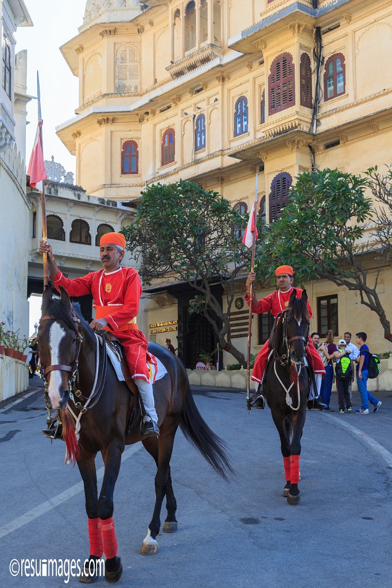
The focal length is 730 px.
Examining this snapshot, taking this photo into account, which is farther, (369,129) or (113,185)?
(113,185)

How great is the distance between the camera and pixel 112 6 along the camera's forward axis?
45.5 meters

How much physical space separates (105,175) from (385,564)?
40916mm

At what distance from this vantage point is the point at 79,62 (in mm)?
47656

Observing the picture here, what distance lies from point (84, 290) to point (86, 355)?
1266 mm

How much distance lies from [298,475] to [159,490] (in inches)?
73.5

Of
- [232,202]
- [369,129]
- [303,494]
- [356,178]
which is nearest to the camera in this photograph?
[303,494]

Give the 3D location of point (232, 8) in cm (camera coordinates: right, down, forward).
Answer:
(194, -1526, 3884)

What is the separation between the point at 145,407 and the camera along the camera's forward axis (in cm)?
604

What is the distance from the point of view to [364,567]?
17.5 ft

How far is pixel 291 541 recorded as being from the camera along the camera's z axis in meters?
6.06

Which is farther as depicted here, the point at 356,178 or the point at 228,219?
the point at 228,219

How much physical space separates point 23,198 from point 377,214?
15286mm

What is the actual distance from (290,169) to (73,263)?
14317mm

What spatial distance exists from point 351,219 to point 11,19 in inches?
625

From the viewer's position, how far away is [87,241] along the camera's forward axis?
137ft

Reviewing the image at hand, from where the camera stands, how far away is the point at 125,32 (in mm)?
45438

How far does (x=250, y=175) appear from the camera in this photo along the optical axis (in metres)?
36.4

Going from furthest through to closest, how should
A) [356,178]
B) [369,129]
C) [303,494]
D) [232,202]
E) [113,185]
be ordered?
[113,185] → [232,202] → [369,129] → [356,178] → [303,494]

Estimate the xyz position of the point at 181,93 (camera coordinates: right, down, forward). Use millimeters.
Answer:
(-834, -11210, 40531)

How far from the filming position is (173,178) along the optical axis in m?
40.2

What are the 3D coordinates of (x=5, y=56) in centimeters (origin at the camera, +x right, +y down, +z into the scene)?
(-722, -899, 2747)

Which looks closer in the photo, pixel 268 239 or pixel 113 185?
pixel 268 239
